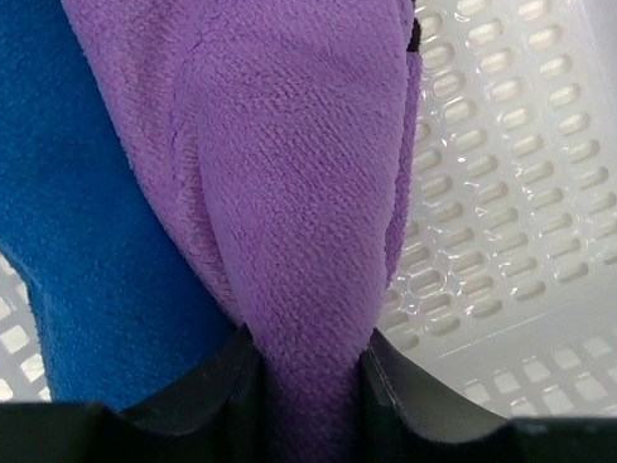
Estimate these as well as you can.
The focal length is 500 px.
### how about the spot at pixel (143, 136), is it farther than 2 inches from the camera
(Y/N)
Y

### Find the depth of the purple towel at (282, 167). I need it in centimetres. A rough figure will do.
11 centimetres

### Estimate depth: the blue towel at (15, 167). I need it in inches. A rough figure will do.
5 inches

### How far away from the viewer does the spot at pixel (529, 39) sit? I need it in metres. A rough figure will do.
0.16 metres

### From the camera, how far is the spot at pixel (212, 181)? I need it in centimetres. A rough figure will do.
11 centimetres

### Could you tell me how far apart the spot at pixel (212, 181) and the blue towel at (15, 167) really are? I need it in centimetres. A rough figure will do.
5 centimetres

